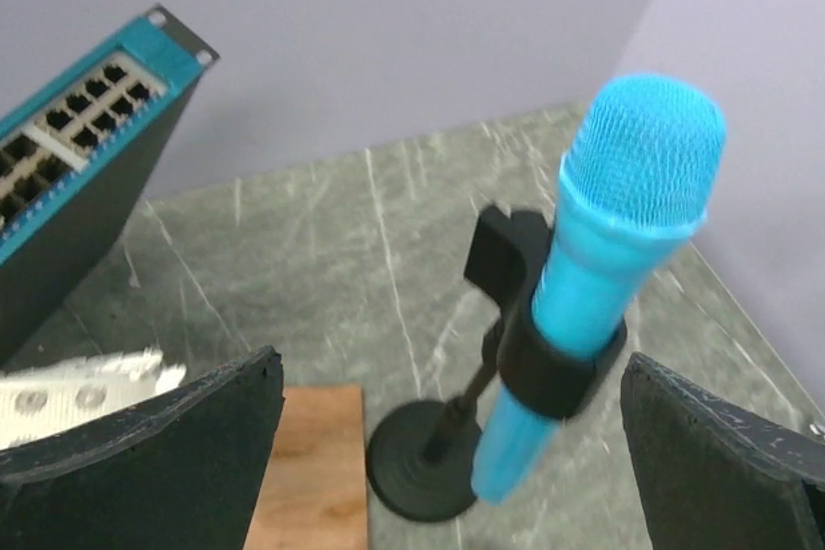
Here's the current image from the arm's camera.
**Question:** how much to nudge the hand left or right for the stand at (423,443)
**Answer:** left 0.04 m

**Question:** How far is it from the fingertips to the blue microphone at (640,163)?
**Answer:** around 0.08 m

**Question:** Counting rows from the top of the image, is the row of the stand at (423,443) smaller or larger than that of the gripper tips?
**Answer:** larger

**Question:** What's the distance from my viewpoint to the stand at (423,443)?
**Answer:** around 0.51 m

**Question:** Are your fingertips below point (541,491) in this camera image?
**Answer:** no

